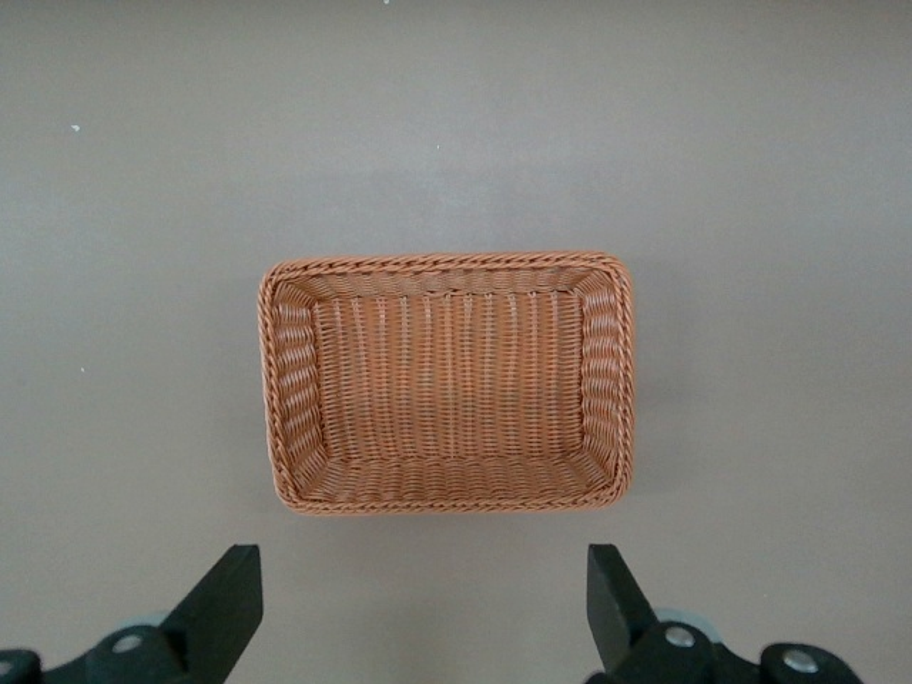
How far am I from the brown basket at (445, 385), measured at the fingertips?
40.9 centimetres

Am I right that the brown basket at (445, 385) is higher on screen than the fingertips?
yes

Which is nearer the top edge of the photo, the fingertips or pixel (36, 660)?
the fingertips

